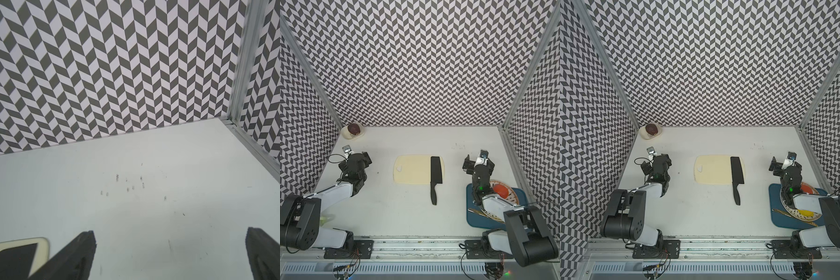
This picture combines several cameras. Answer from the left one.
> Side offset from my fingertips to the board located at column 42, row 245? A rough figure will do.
left by 17 centimetres
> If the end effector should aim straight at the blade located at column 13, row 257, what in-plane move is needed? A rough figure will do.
left by 21 centimetres and down by 16 centimetres
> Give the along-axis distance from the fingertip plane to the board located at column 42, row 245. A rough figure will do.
~9 centimetres
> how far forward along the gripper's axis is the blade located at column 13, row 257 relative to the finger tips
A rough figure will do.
~7 centimetres
